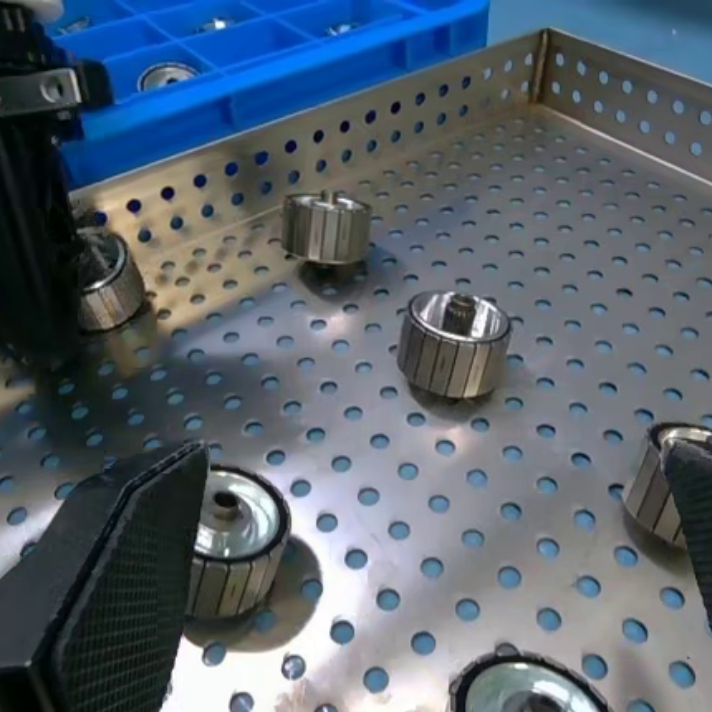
Q: To lose sight of the perforated steel tray near x=684, y=245 as quickly as possible by panning, which way should the camera go, left or right?
A: left
Q: The perforated steel tray near x=684, y=245 lands on which side, left or right, if the image is flipped side-to-side?
A: left
